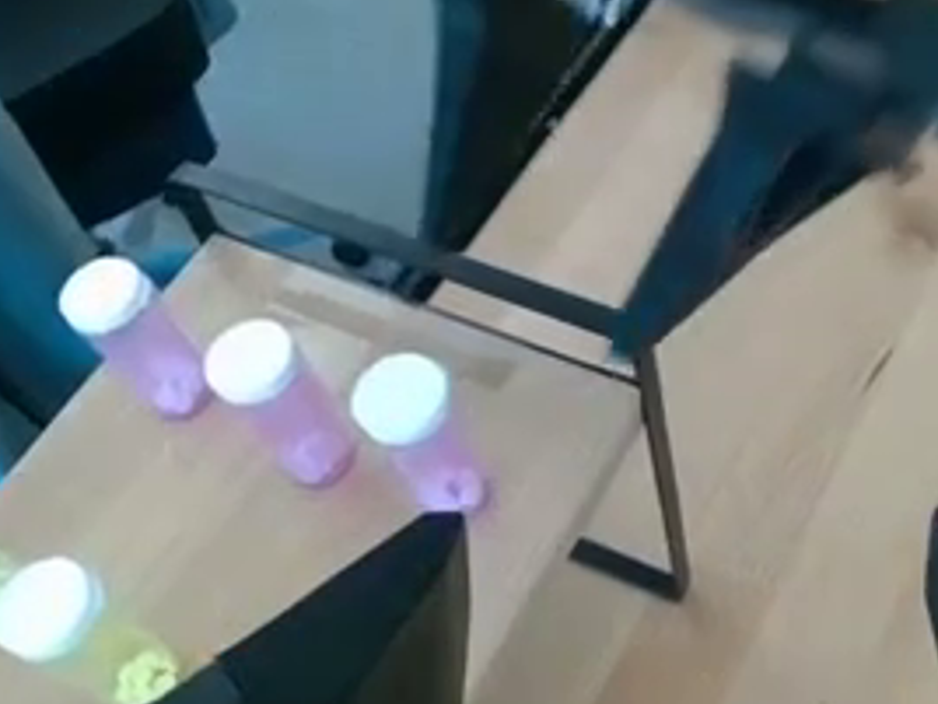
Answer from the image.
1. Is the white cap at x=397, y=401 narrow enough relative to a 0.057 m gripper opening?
Yes.
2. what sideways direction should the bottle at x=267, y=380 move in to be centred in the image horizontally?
Right.
